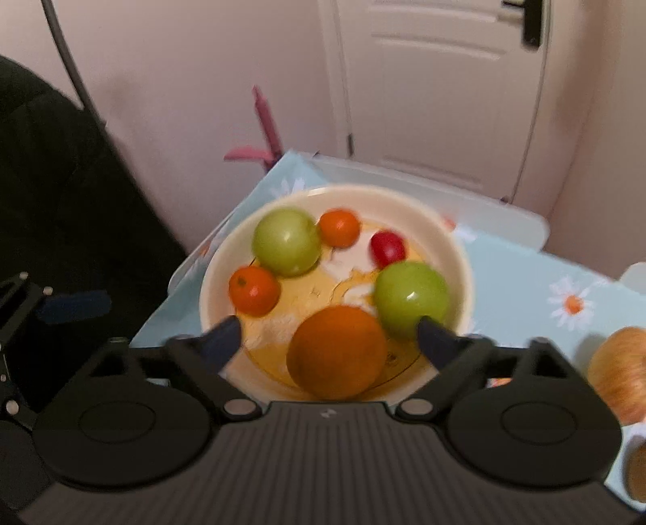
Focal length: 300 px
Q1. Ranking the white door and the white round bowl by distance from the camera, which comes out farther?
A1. the white door

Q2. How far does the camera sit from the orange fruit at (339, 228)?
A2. approximately 245 mm

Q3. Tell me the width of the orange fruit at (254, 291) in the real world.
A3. approximately 40 mm

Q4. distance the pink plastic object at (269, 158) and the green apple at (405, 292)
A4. approximately 381 mm

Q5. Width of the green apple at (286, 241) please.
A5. approximately 53 mm

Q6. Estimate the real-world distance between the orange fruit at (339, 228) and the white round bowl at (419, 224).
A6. approximately 68 mm

